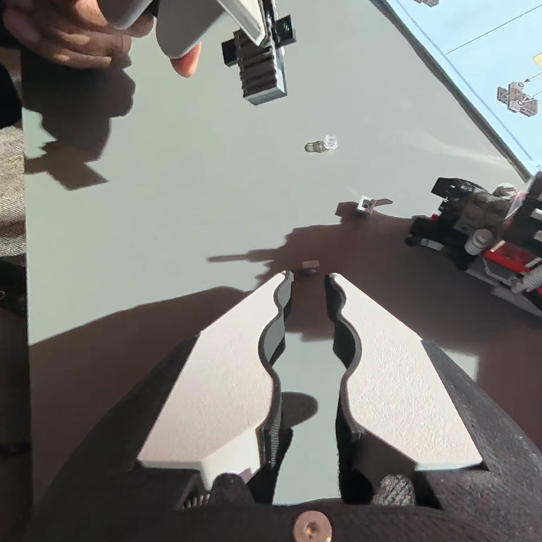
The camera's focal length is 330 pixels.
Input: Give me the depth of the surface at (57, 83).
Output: approx. 0.236 m
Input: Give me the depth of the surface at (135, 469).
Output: approx. 0.062 m
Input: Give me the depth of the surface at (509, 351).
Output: approx. 0.137 m
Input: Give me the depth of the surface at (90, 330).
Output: approx. 0.176 m
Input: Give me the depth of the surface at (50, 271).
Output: approx. 0.191 m
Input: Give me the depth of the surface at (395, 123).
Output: approx. 0.189 m
